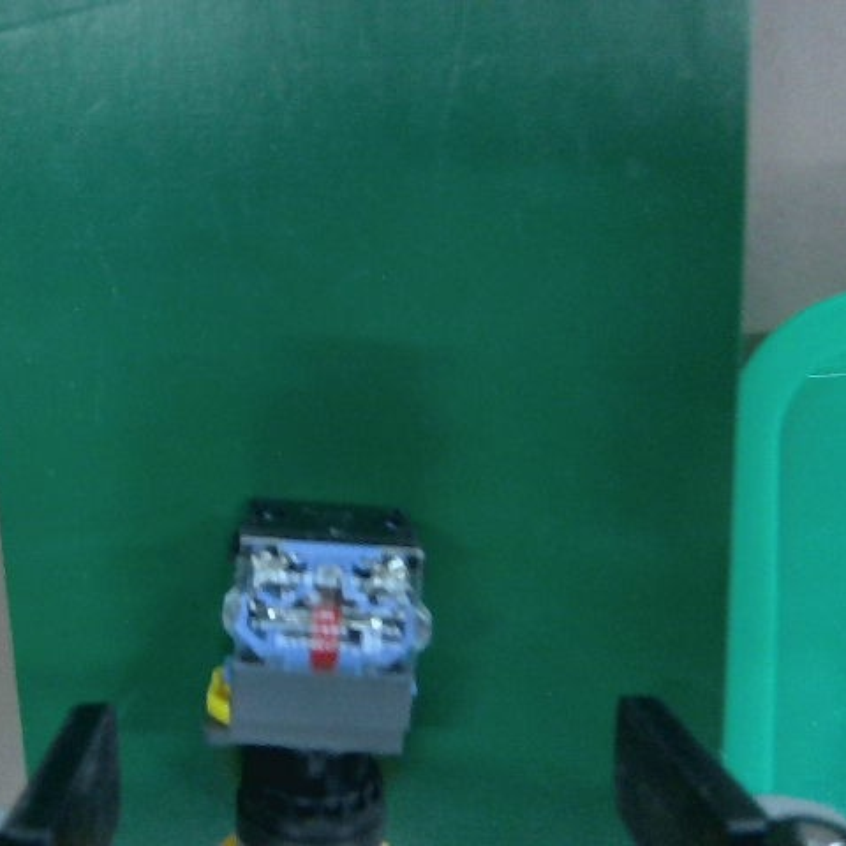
the button at <323, 642> lateral offset ... left 8 mm
the button at <323, 642> camera range ... 144 mm
